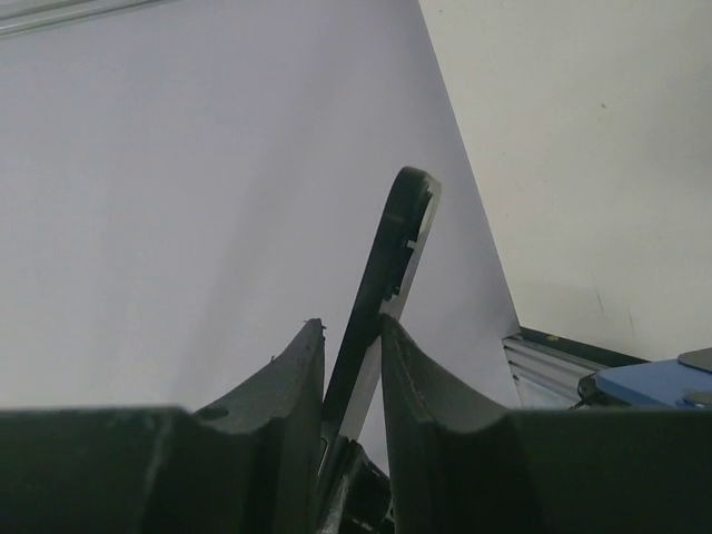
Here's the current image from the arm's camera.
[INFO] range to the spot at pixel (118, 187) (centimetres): 66.7
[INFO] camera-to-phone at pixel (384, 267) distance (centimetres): 14.2
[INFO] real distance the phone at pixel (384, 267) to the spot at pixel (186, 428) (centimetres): 10.8
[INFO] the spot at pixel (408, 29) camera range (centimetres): 75.0
